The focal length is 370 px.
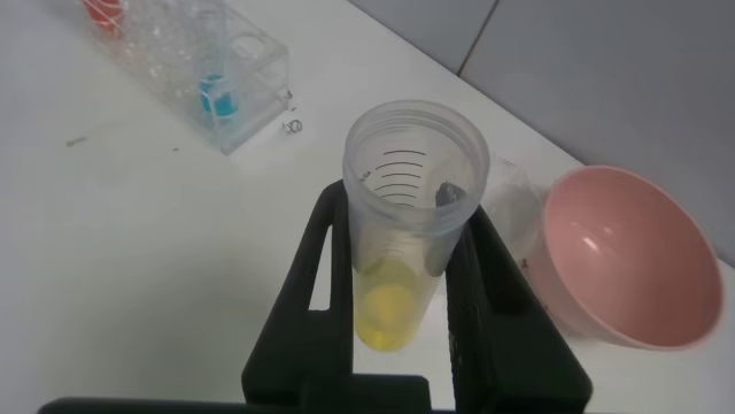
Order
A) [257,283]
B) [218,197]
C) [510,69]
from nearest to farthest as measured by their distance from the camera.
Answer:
1. [257,283]
2. [218,197]
3. [510,69]

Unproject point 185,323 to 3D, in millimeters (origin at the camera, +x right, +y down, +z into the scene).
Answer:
(-132, 83, 273)

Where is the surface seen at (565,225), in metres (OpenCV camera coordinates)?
(0.191, 0.014, 0.352)

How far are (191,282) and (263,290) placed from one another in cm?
5.5

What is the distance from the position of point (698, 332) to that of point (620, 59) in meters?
0.23

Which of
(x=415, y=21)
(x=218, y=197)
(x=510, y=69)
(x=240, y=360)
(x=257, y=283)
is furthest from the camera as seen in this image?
(x=415, y=21)

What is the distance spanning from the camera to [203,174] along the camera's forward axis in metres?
0.33

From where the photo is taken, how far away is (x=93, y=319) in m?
0.26

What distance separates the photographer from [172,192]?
1.037 feet

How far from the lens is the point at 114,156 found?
12.66 inches

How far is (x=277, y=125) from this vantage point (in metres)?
0.37

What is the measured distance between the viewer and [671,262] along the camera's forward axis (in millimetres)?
319

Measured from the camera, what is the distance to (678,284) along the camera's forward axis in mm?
309

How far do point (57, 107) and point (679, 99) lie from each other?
549 millimetres

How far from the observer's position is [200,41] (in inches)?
12.24

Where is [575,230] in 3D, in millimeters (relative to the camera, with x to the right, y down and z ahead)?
(202, 19, 354)

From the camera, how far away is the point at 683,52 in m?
0.29

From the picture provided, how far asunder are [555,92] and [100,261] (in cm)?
43.9

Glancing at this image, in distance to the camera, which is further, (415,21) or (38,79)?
(415,21)

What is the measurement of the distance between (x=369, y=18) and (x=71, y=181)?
1.187 feet

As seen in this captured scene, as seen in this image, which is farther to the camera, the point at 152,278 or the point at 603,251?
the point at 603,251

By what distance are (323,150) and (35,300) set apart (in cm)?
25.1
